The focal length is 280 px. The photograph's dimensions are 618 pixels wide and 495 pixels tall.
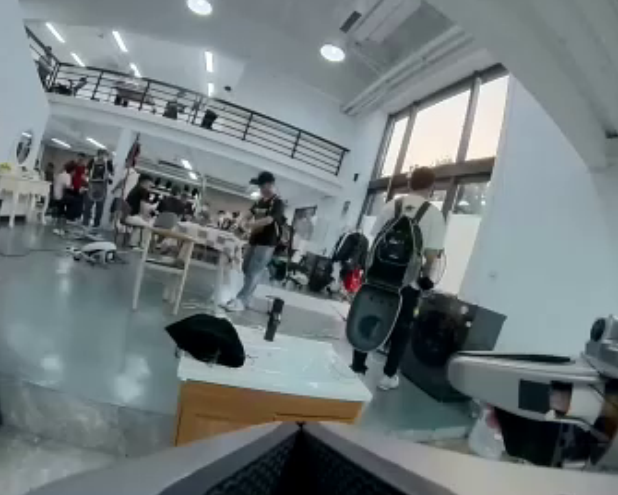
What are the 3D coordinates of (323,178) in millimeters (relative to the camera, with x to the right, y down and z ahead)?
(358, -1699, 6780)

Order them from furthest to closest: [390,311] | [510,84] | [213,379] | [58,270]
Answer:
1. [510,84]
2. [58,270]
3. [390,311]
4. [213,379]

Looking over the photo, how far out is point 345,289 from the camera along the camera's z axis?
5.249 metres

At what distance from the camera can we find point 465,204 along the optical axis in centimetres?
366.6

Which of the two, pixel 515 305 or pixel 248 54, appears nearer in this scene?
pixel 515 305

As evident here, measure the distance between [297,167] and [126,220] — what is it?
13.003 feet

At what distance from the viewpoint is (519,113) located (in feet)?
8.999

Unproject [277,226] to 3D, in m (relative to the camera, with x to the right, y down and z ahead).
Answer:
(-0.327, -0.225, 2.900)

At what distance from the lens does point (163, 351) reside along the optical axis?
5.154 feet

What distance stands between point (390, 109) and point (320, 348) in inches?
257.83

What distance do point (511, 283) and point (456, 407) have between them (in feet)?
4.356

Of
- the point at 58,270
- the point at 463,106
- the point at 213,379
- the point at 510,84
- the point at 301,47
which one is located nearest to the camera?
the point at 213,379

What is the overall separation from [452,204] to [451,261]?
0.901m

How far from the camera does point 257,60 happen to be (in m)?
6.118

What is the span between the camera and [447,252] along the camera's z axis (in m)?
3.705

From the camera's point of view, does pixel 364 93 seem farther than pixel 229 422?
Yes

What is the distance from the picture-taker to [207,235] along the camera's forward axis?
2422 millimetres

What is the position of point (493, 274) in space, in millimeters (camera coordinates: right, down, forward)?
(1946, 240, 2621)

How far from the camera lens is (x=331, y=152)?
22.989ft

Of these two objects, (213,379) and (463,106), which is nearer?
(213,379)

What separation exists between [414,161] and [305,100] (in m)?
3.362

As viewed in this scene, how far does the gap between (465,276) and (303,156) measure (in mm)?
5090

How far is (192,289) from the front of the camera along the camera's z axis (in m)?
3.120
